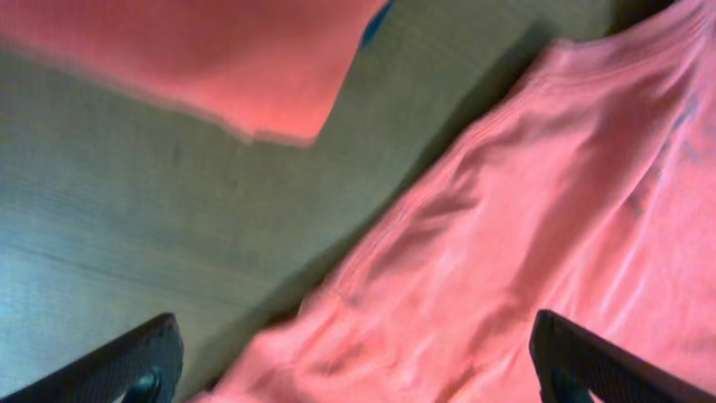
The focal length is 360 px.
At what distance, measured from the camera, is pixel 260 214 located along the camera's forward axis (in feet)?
0.61

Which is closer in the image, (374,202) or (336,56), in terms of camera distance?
(336,56)

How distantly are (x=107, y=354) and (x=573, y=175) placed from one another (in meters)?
0.23

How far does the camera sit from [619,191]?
8.44 inches

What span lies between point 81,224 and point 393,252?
0.15 metres

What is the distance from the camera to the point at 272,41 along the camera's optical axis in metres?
0.11

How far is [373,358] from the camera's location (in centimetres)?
21.7

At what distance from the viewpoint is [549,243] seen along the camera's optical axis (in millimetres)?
225

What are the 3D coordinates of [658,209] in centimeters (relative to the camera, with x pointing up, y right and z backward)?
(-0.5, 19.8, -23.8)

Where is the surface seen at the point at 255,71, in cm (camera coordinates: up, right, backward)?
(4.1, -3.2, -11.4)

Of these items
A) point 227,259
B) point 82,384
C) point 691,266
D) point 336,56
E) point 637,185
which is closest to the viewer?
point 82,384

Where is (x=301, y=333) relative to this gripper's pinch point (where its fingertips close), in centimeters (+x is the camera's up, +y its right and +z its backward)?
(-3.9, -3.1, -10.6)

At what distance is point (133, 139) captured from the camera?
0.17 metres

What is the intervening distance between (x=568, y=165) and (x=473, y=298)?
98 millimetres

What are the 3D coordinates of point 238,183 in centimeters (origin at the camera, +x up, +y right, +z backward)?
(1.0, -6.0, -18.0)

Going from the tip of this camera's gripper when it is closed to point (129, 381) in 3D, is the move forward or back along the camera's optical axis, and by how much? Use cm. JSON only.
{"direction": "back", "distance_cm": 2.1}

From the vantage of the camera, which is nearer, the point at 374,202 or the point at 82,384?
the point at 82,384

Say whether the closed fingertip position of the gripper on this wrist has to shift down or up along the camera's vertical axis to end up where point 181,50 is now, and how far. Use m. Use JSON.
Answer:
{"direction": "up", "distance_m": 0.076}

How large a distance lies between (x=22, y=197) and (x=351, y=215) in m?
0.15

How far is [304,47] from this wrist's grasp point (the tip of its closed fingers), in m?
0.09

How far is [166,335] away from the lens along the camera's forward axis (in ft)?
0.29

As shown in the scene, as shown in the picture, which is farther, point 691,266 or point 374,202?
point 691,266

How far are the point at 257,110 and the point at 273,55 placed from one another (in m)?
0.02

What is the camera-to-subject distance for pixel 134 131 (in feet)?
0.54

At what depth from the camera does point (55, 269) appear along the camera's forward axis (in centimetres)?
17.2

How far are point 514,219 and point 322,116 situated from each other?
13.7 cm

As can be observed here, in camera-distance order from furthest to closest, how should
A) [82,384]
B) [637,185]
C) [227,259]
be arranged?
[637,185]
[227,259]
[82,384]
